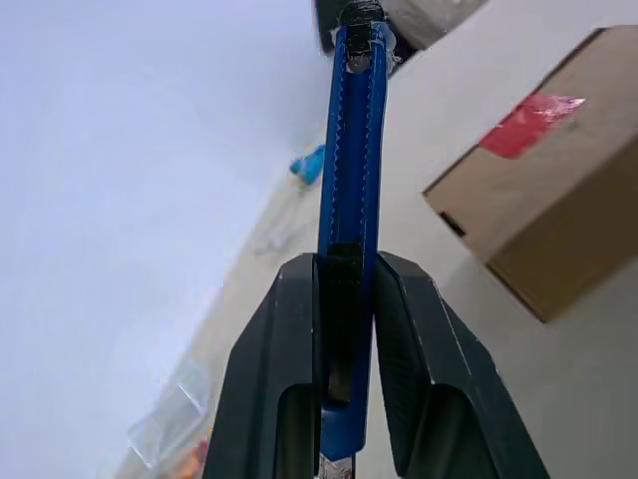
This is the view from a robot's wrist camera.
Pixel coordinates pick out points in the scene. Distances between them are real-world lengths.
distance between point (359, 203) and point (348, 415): 49 millimeters.
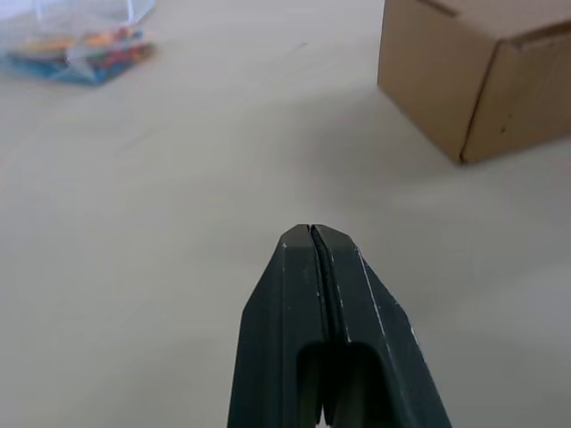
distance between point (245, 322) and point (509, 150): 169 millimeters.
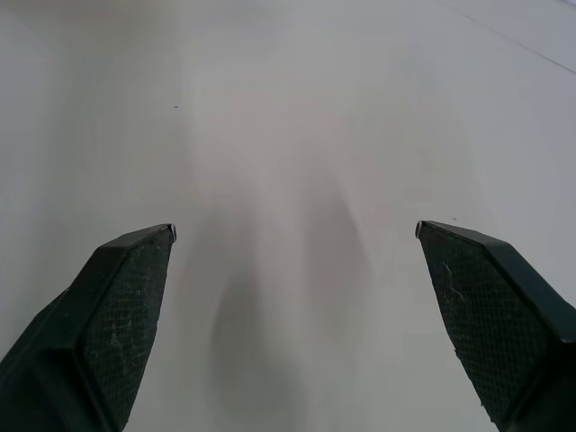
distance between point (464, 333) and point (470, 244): 20 millimeters.
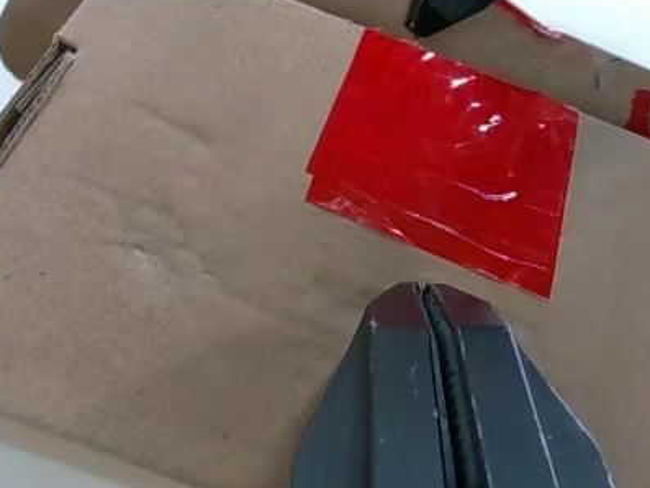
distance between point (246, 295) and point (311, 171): 26 millimeters.
